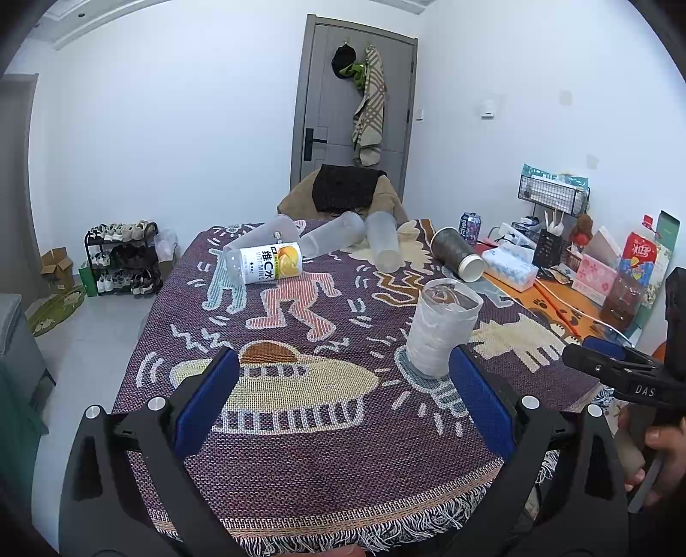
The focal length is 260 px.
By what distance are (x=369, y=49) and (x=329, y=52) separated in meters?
0.29

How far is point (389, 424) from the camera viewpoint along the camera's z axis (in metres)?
0.22

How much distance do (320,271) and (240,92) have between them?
5.293ft

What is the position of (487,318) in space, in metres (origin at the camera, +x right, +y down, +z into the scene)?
(0.248, 0.075, 0.401)

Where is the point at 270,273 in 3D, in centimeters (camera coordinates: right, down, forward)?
(-12.2, -0.3, 43.0)

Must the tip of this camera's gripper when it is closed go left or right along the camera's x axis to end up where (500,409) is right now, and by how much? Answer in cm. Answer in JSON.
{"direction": "right", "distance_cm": 5.1}

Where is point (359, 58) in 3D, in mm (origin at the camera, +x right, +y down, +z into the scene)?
(113, -1532, 1400)

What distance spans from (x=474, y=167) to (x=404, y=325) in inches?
48.97

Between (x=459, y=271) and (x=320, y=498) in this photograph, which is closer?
(x=320, y=498)

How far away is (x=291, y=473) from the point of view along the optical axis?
0.552 feet

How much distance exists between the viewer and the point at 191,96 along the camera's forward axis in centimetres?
125.3

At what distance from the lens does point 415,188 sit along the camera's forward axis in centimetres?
183.8

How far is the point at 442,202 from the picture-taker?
155.0 cm

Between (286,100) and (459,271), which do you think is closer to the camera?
(459,271)

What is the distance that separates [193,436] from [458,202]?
5.222 feet

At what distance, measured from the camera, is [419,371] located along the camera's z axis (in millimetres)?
292

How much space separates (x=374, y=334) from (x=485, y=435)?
283 millimetres

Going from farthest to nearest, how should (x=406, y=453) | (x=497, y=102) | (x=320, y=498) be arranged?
1. (x=497, y=102)
2. (x=406, y=453)
3. (x=320, y=498)

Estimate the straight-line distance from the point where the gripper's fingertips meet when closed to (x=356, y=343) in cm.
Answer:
21.0

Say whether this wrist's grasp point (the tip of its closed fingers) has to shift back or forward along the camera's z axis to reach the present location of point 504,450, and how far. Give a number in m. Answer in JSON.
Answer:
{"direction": "back", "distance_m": 0.074}

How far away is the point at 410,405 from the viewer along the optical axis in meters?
0.25

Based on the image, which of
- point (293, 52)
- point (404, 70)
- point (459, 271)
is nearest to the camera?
point (459, 271)

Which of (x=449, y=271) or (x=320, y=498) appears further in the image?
(x=449, y=271)

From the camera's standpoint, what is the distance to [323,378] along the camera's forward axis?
27.2 centimetres

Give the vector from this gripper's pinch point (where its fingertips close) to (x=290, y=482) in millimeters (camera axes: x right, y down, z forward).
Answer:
(-43, 133, 30)

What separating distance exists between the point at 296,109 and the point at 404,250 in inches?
56.84

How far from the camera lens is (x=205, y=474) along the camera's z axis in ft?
0.49
